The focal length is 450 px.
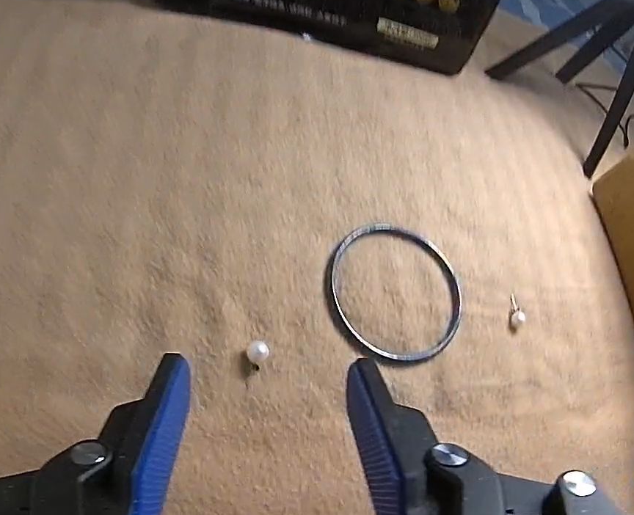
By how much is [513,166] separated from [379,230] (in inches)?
5.42

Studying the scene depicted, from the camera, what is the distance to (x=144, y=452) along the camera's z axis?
0.075m

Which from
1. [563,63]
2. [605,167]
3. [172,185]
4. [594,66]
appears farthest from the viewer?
[594,66]

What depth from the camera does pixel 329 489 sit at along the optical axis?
16.4 cm

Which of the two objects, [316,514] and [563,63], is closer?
[316,514]

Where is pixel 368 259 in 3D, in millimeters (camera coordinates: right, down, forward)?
(25, 1, 218)

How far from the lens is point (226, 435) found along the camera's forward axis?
16.1 cm

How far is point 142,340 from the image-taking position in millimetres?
166

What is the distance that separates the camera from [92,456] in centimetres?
7.1

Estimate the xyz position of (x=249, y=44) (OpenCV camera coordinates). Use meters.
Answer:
(-0.040, -0.134, 0.260)

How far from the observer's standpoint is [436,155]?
269mm

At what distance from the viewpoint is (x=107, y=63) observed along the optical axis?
0.218 m

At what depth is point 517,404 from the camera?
211 millimetres

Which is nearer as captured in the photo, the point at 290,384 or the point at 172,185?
the point at 290,384

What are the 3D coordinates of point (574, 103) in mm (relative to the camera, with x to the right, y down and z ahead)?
(270, -154, 393)

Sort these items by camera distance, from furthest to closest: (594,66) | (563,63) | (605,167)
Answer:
(594,66) → (563,63) → (605,167)

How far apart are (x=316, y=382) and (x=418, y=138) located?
0.166 metres

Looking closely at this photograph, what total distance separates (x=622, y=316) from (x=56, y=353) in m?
0.344

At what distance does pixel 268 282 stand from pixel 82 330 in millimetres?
81

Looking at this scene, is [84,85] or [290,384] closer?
[290,384]

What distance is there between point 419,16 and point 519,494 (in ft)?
0.968

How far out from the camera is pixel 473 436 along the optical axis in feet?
0.639

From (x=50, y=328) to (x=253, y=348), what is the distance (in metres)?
0.082
